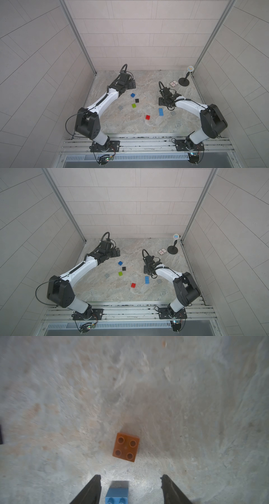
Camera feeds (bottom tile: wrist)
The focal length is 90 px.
Question: Report the orange brick at (126, 447)'s offset above or below the gripper's aim line in the gripper frame. (in m)
Answer: Up: 0.003 m

Question: After a 0.02 m push forward along its pointing axis, is the end effector still shy of the orange brick at (126, 447)? (yes/no)
Answer: Yes

Question: How much lateral travel brings the tool tip in line with the orange brick at (126, 447), in m?
Answer: Left: 0.007 m

